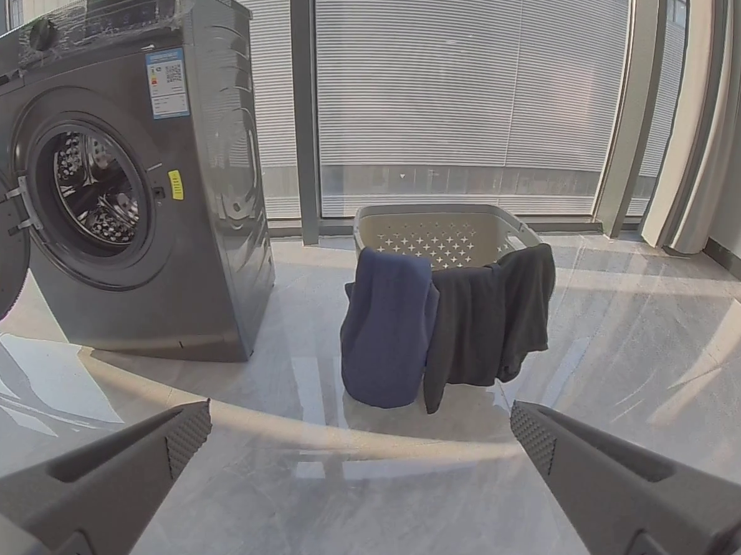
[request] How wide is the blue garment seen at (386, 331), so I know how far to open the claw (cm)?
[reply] 16.6 centimetres
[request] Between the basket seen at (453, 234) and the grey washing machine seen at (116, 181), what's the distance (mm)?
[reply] 842 millimetres
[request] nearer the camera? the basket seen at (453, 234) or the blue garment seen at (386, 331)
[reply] The blue garment
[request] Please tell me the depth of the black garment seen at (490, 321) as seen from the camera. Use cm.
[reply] 58.2 centimetres
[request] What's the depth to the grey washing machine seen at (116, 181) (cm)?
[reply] 66.2 centimetres
